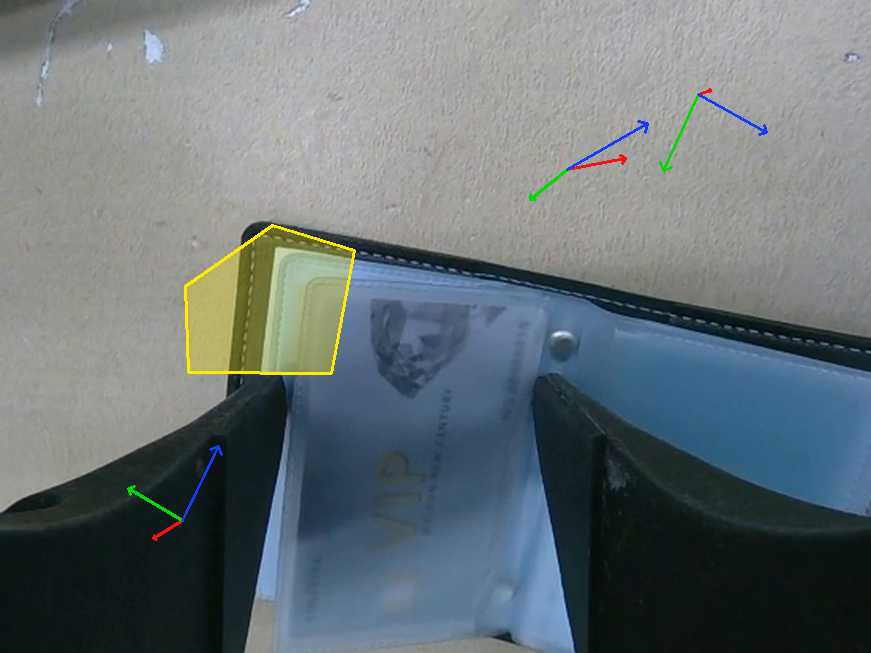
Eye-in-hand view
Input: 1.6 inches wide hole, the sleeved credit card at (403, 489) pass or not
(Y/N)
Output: N
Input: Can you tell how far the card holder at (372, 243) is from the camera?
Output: Estimated at 5.9 inches.
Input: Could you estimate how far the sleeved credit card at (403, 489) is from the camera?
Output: The depth is 5.6 inches.
